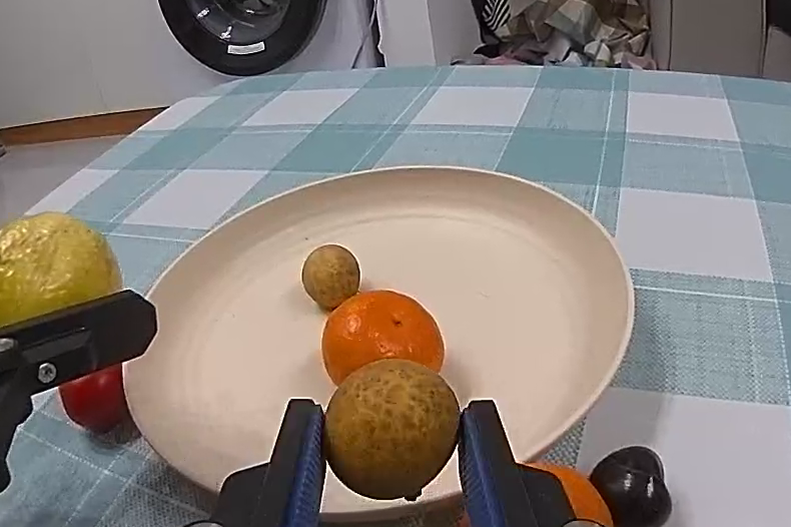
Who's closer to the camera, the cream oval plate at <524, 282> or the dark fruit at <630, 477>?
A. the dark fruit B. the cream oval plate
A
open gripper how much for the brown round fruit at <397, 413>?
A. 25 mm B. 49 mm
A
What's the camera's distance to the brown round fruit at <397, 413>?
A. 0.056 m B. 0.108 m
B
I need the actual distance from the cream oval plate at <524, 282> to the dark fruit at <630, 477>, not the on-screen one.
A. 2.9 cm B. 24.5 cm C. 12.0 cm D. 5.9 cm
C
